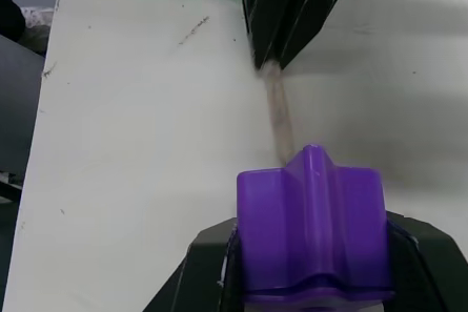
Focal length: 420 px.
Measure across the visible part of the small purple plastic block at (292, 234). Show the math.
Real span ≈ 3.0 cm
Opposite edges: (241, 239), (385, 225)
Span in the image = √((385 − 241)² + (239 − 225)²) = 145 px
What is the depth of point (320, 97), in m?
0.126
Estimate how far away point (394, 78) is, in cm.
13.2
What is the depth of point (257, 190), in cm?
8.8
